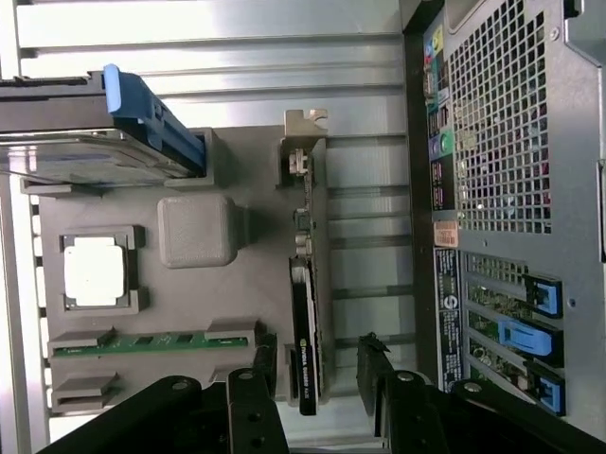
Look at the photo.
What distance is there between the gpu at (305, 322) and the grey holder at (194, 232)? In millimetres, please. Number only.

96

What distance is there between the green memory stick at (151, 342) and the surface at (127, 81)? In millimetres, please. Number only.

198

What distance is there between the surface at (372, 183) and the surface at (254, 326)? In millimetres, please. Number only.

142

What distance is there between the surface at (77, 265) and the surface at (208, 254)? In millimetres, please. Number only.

176

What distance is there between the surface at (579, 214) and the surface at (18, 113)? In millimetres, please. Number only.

209

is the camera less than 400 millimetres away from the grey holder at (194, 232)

Yes.

